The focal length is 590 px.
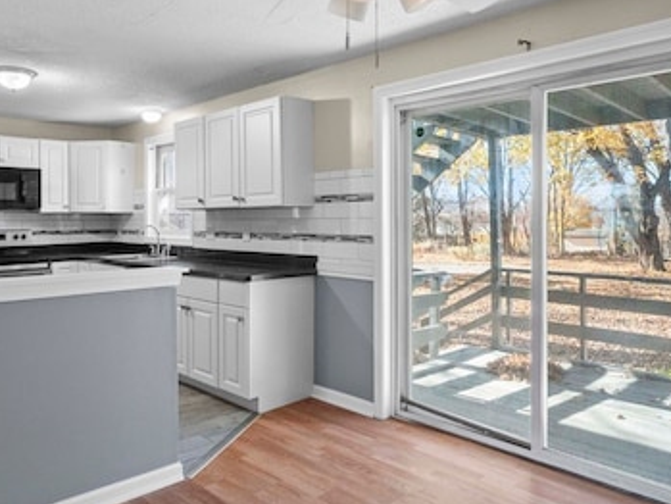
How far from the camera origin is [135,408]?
8.39 feet

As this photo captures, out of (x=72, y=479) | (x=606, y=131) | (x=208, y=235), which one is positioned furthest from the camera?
(x=208, y=235)

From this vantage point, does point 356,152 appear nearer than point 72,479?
No

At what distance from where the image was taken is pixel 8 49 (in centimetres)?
321

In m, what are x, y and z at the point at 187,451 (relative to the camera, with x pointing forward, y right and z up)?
(3.06, -0.78, -1.03)

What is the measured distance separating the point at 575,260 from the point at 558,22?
44.1 inches

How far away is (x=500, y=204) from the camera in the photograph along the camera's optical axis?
10.5 ft

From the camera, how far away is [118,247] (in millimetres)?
5998

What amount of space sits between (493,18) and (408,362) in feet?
6.57

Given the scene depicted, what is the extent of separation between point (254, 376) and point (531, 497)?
165 cm

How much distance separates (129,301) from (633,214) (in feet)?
7.42

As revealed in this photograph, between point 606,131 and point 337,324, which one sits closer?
point 606,131

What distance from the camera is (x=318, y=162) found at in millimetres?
3929

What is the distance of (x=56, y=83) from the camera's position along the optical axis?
13.2 ft

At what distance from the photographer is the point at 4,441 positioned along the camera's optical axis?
2.15m

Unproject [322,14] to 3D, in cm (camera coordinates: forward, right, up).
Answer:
(286, -7, 118)

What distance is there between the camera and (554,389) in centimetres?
304

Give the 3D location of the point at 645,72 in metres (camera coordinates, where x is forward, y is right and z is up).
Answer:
(2.62, 1.32, 0.78)

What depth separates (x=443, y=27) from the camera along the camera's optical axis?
310 cm

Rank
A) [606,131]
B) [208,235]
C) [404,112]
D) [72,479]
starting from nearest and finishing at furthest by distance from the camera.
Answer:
[72,479] → [606,131] → [404,112] → [208,235]

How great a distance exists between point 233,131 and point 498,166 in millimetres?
1847

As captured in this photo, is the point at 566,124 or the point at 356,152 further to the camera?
the point at 356,152

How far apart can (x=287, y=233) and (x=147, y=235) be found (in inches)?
80.4
